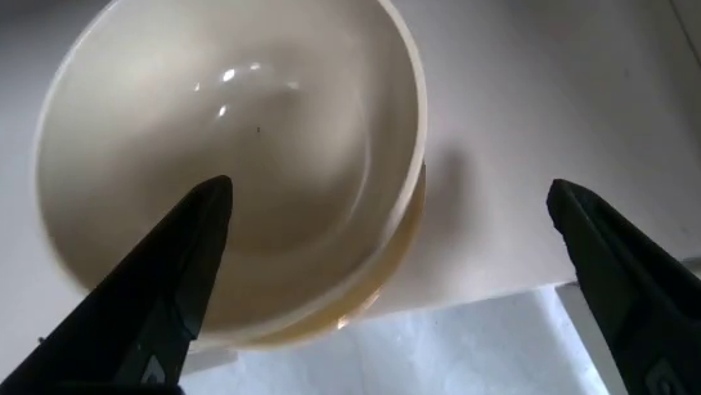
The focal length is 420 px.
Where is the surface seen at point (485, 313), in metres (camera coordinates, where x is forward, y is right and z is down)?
(0.575, 0.187, 0.160)

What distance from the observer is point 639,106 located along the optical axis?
0.639ft

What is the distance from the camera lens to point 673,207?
0.605ft

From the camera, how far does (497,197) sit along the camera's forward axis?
0.661ft

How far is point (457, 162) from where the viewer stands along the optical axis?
208 mm

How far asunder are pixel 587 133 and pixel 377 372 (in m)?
0.483

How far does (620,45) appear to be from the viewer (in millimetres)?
201

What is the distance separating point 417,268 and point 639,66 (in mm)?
145

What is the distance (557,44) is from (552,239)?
9.8 cm

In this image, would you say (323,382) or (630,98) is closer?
(630,98)

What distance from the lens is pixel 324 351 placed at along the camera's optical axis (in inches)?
24.10

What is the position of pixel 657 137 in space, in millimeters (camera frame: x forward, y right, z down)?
(191, 143, -28)

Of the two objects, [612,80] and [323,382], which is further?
[323,382]

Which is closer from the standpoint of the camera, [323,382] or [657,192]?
[657,192]

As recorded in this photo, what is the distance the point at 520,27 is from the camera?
212 mm

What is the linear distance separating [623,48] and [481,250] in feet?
0.397

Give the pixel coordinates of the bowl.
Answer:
(221, 162)

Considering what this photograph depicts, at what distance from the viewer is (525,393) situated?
21.11 inches
